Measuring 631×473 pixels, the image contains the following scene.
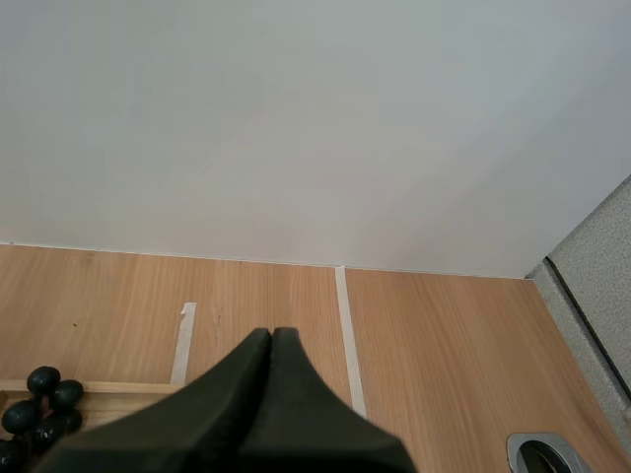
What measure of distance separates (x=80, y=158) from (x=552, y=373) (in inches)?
20.61

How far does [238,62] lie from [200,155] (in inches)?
3.58

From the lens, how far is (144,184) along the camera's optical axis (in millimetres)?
351

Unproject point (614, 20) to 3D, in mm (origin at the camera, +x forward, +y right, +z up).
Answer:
(270, 211, 157)

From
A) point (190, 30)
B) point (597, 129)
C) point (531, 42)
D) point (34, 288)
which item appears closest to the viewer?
point (190, 30)

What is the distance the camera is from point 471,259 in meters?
0.473

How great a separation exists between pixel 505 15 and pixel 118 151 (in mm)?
314

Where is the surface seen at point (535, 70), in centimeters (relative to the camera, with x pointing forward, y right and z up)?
(29.4, 16.9, 13.2)

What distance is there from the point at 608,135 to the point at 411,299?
0.824 feet

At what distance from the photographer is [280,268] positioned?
44.4 centimetres

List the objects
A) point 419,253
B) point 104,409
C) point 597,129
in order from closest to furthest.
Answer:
1. point 104,409
2. point 597,129
3. point 419,253

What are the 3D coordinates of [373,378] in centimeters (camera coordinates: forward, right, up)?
(37.7, 5.5, -13.7)

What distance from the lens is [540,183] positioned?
387 millimetres

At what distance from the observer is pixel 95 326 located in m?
0.356

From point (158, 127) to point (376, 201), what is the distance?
0.212 metres

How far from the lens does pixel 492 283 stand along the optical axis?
49.7 centimetres

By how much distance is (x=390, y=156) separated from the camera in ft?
1.138

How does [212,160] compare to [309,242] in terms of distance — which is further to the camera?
[309,242]

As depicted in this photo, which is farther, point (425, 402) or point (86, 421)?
point (425, 402)

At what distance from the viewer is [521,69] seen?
293mm

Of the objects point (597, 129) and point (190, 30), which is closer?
point (190, 30)

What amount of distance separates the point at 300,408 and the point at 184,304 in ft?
1.154

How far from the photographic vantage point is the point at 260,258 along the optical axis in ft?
1.457
